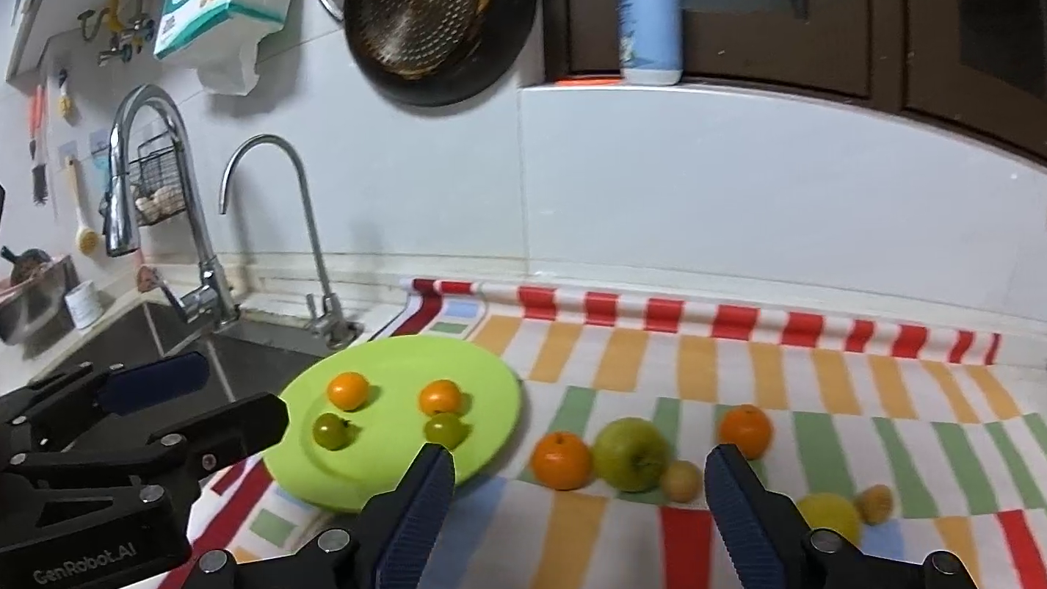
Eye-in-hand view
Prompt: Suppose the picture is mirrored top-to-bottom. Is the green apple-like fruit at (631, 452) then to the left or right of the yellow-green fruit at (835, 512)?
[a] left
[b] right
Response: [a]

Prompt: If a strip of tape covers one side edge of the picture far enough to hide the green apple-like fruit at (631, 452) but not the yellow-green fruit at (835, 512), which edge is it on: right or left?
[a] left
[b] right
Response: [a]

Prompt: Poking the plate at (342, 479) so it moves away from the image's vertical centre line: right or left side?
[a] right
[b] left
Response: [a]

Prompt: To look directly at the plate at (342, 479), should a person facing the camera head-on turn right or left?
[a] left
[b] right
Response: [b]

